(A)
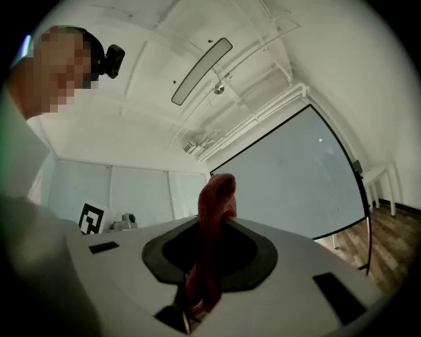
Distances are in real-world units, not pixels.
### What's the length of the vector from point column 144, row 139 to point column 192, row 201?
approximately 202cm

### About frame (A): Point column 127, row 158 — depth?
approximately 176cm

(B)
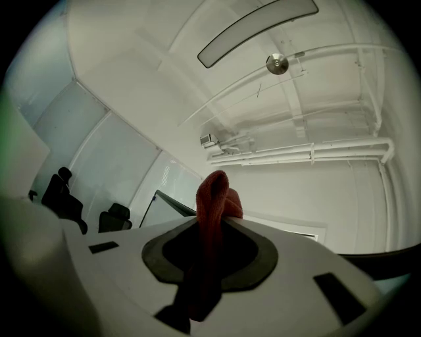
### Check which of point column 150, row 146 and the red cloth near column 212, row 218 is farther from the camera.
point column 150, row 146

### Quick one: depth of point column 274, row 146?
approximately 189cm

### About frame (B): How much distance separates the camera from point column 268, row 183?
approximately 163cm

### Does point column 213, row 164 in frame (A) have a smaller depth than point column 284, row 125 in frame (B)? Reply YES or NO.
NO

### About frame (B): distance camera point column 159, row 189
approximately 171cm

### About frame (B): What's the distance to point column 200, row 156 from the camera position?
approximately 240cm

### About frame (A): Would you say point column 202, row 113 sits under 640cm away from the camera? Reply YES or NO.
YES

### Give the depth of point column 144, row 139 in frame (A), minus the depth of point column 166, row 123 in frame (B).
37cm

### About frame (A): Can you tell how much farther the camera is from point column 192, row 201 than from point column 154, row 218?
approximately 76cm

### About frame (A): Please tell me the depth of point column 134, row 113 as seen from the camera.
approximately 198cm

